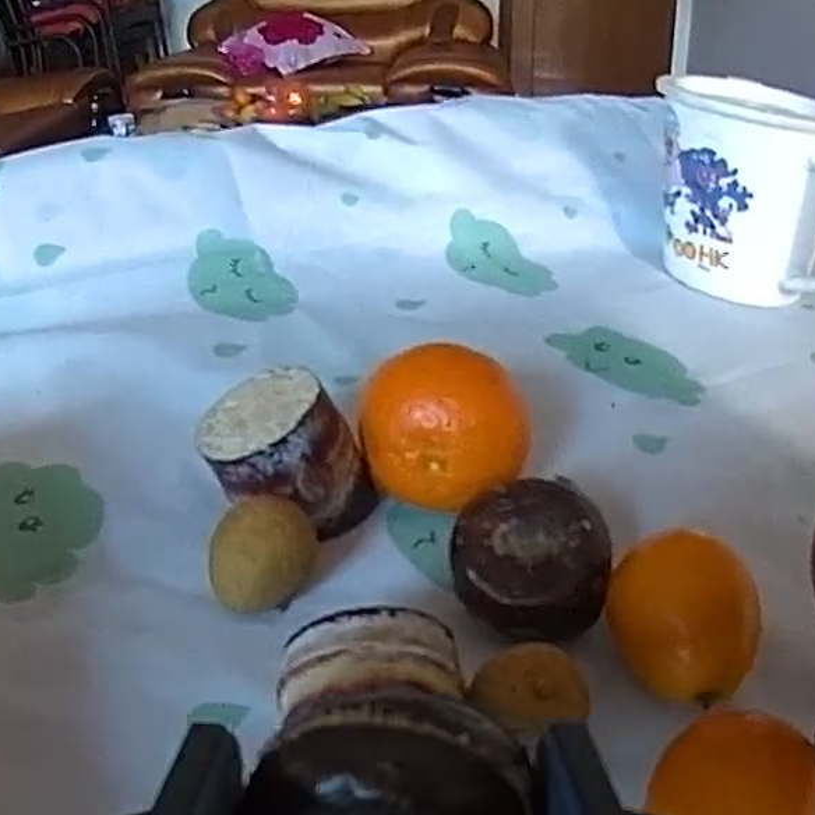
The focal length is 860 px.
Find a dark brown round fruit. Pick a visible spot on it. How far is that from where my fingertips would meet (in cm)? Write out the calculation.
Where the fingertips would meet: pixel (385, 753), depth ≈ 13.1 cm
Dark brown round fruit: pixel (531, 549), depth ≈ 19.6 cm
Ahead = object depth - fingertip depth = 19.6 - 13.1 = 6.5 cm
Right of the fingertips ≈ 3.3 cm
Down from the fingertips ≈ -3.1 cm
Straight-line distance = √(ahead² + right² + down²) = √(6.5² + 3.3² + (-3.1)²) = 7.9 cm
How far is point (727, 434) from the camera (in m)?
0.27
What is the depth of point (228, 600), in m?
0.20
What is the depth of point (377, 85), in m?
2.89
